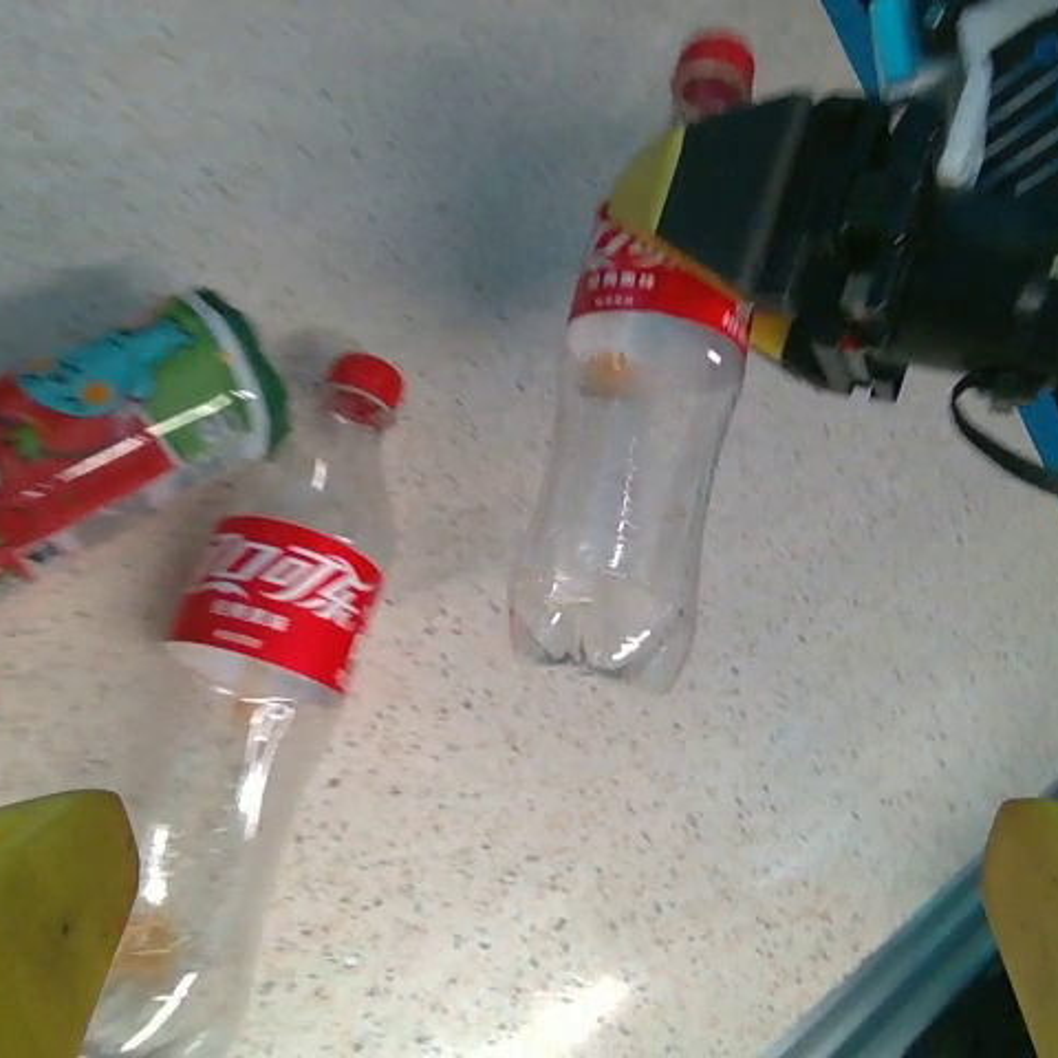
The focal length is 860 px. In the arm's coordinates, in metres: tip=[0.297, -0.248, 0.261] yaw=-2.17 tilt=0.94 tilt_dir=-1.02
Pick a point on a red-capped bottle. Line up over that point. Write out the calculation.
Red-capped bottle: at (287, 583)
Spot straight below the gripper: (207, 842)
Error right in the picture ≈ 0.005 m
Error up in the picture ≈ 0.078 m
Picture right, in the arm's axes = (cos(yaw), sin(yaw)) = (cos(-2.17), sin(-2.17)) = (-0.564, -0.826)
Picture up, in the arm's axes = (-sin(yaw), cos(yaw)) = (0.826, -0.564)
Move = error right × picture right + error up × picture up = 0.005 × (-0.564, -0.826) + 0.078 × (0.826, -0.564) = (0.062, -0.048) m
New position = tip + move = (0.297, -0.248) + (0.062, -0.048) = (0.359, -0.296) m
Length of the move = √(0.062² + (-0.048)²) = 0.078 m
Lined up before moving (within 0.02 m)? 0.078 ≥ 0.02, so no
